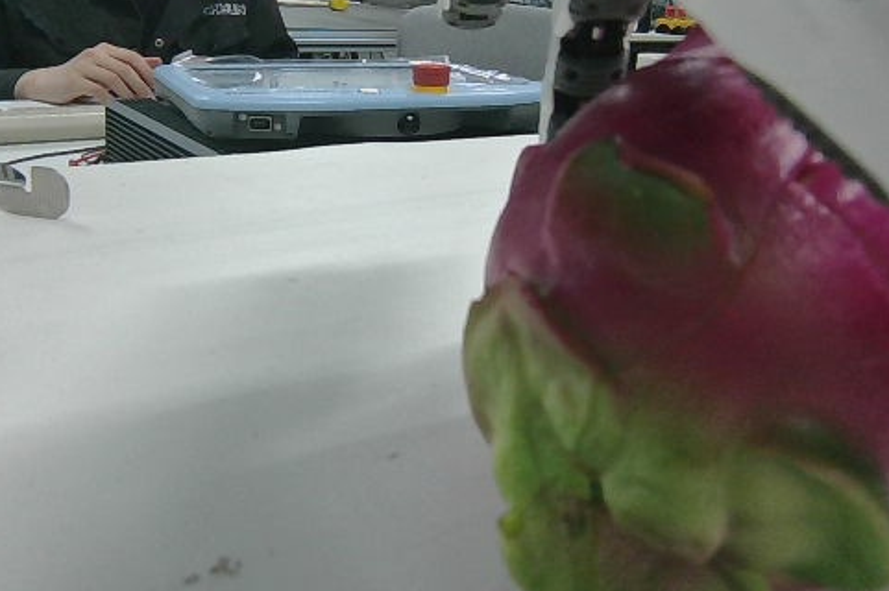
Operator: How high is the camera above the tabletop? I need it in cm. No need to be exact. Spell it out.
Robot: eleven centimetres
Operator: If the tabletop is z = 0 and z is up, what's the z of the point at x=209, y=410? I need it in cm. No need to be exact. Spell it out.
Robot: zero centimetres
